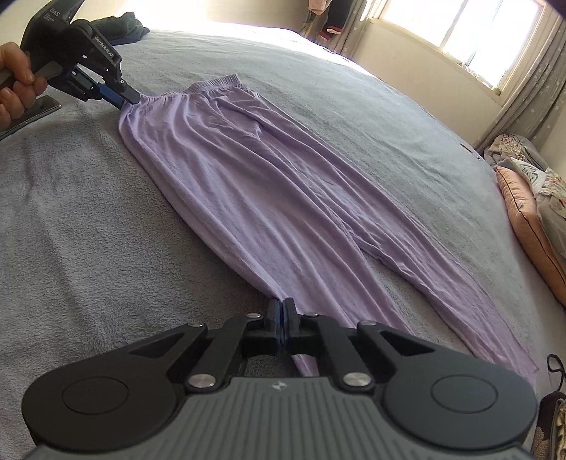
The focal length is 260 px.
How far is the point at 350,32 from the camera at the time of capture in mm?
1866

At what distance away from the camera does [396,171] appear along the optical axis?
16.34 inches

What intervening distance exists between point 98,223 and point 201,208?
0.296ft

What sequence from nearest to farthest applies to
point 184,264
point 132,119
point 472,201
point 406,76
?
point 184,264 → point 132,119 → point 472,201 → point 406,76

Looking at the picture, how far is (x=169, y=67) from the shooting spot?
1.408ft

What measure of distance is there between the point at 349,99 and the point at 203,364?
2.422ft

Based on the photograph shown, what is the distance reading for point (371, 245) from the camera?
26.8 centimetres

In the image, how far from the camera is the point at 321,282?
206 mm

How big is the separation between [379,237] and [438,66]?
2.448m

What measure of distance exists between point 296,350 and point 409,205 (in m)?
0.338

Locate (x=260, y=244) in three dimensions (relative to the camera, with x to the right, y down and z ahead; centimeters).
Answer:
(-1.6, 0.4, 21.7)

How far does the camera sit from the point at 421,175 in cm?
46.1

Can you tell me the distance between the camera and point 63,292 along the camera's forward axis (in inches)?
5.29

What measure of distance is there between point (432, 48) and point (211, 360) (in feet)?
8.939

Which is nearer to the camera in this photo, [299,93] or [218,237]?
[218,237]

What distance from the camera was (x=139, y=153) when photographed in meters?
0.237

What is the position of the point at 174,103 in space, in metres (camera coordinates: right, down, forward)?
(-0.147, -0.190, 0.312)

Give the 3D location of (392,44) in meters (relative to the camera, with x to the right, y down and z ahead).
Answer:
(1.062, -1.833, 1.798)

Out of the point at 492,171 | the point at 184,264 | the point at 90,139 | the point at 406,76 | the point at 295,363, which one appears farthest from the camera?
the point at 406,76

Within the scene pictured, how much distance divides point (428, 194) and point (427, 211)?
59mm

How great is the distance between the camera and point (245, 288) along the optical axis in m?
0.189

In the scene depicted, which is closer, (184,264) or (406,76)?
(184,264)

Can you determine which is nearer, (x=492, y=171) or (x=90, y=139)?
(x=90, y=139)
